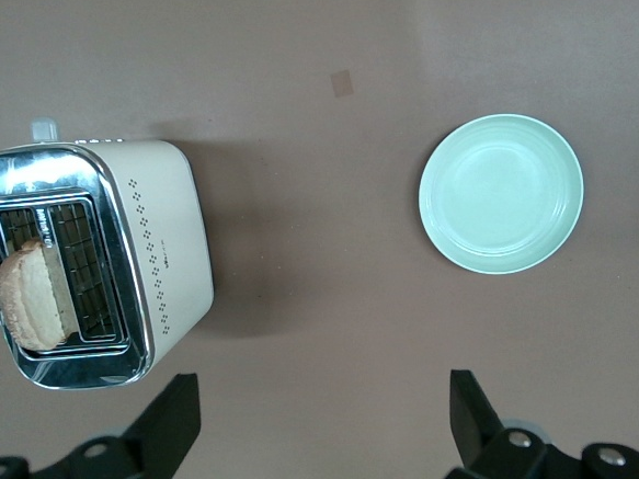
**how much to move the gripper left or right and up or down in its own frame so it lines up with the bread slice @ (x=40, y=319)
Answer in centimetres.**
In the gripper frame, pointing the fingers straight at the bread slice @ (x=40, y=319) calls for a shift of 28.0 centimetres left and 4.9 centimetres down.

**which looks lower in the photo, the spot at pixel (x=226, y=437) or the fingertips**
The spot at pixel (x=226, y=437) is lower in the photo.

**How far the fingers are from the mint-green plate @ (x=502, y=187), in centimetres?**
Measured from the fingertips, the mint-green plate @ (x=502, y=187) is 43.0 centimetres away.

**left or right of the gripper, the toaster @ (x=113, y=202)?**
Relative to the end effector, the toaster @ (x=113, y=202) falls on the left.

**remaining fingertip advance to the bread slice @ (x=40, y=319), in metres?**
The remaining forward travel before the fingers are even with the bread slice @ (x=40, y=319) is 0.220 metres.

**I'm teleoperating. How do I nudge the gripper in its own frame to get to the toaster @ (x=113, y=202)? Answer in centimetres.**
The hand-frame displacement from the fingertips to the toaster @ (x=113, y=202) is 21.3 centimetres left, 5.9 centimetres up and 23.1 centimetres forward.

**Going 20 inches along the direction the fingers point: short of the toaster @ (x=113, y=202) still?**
Nope.

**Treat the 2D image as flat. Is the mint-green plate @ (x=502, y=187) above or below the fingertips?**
The mint-green plate @ (x=502, y=187) appears above the fingertips in the 2D image.

